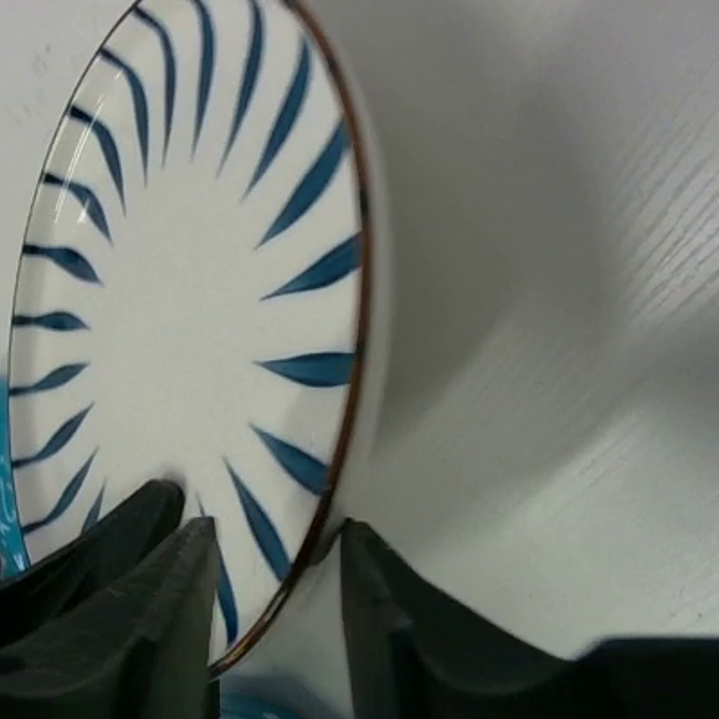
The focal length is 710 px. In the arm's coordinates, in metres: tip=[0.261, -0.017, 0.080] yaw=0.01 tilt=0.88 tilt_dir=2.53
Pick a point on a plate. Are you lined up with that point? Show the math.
Plate: at (188, 91)
Where the gripper would land if lowered straight down: (474, 425)
Offset right in the picture ~ -0.088 m
Offset up in the picture ~ 0.090 m
Picture right, in the arm's axes = (cos(yaw), sin(yaw)) = (cos(0.01), sin(0.01)) = (1.000, 0.010)
Picture up, in the arm's axes = (-sin(yaw), cos(yaw)) = (-0.010, 1.000)
Move = offset right * picture right + offset up * picture up = -0.088 * (1.000, 0.010) + 0.090 * (-0.010, 1.000) = (-0.089, 0.089) m
Target = tip + move = (0.261, -0.017) + (-0.089, 0.089) = (0.172, 0.072) m
Distance to move = sqrt((-0.089)**2 + 0.089**2) = 0.126 m
Lined up (within 0.02 m)? 0.126 >= 0.02, so no
